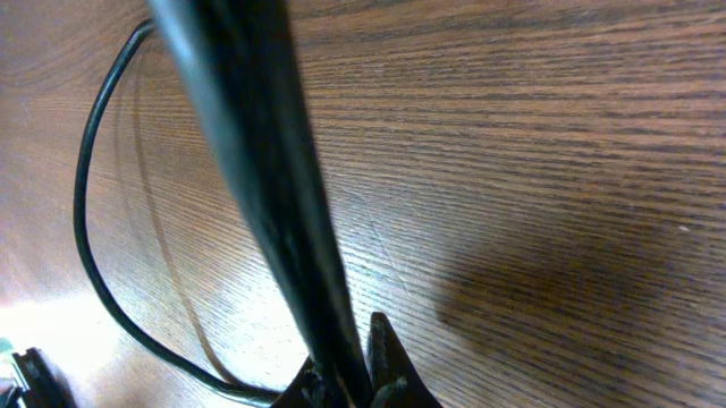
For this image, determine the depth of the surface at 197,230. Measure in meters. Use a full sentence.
From the viewpoint of this photo, the surface at 197,230 is 0.180 meters away.

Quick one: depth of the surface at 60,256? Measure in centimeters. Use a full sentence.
In camera coordinates, the surface at 60,256 has a depth of 34.9 centimeters.

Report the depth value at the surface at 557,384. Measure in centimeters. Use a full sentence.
The surface at 557,384 is at a depth of 8.4 centimeters.

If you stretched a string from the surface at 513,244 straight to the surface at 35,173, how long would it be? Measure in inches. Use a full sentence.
The direct distance between the surface at 513,244 and the surface at 35,173 works out to 18.8 inches.

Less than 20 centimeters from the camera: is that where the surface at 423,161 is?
Yes

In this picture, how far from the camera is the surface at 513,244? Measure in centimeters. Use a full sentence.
The surface at 513,244 lies at roughly 8.7 centimeters from the camera.

